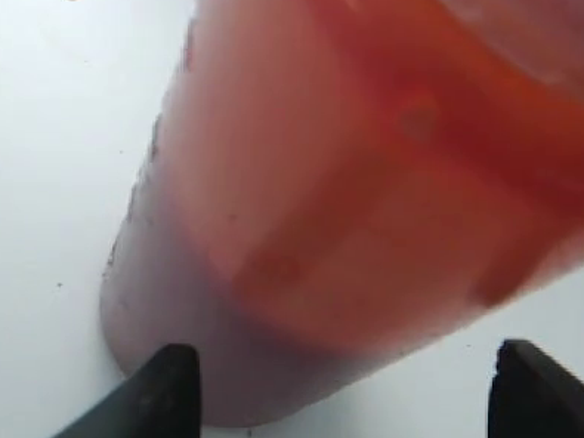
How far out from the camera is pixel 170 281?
0.14m

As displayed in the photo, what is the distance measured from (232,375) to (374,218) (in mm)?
74

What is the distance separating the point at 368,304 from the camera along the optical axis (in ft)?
0.35

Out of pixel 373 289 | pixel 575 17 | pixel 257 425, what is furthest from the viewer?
pixel 257 425

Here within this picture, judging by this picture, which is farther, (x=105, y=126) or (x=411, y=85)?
(x=105, y=126)

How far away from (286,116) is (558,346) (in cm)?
18.7

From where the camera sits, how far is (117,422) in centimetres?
9.6

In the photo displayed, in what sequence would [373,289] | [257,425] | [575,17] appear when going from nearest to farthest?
[575,17]
[373,289]
[257,425]

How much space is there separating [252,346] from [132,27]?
135 mm

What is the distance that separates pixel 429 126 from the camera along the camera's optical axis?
0.243 ft

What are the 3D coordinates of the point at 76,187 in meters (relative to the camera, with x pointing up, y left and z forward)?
(0.009, 0.059, 0.205)

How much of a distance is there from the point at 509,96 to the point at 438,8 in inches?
0.44

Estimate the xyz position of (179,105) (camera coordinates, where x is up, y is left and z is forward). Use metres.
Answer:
(0.017, 0.017, 0.114)

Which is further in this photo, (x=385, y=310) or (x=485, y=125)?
(x=385, y=310)

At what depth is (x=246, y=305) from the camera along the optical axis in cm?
12.3

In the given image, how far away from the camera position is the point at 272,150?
3.63 inches

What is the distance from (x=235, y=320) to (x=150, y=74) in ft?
0.40

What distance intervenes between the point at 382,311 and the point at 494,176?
0.04 m

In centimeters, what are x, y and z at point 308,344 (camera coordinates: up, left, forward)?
(-2.2, -0.3, 12.6)

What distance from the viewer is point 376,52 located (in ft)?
0.24

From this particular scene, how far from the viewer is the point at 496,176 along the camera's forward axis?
0.07 metres

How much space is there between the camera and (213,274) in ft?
0.41

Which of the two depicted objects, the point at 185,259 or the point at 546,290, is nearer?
the point at 185,259
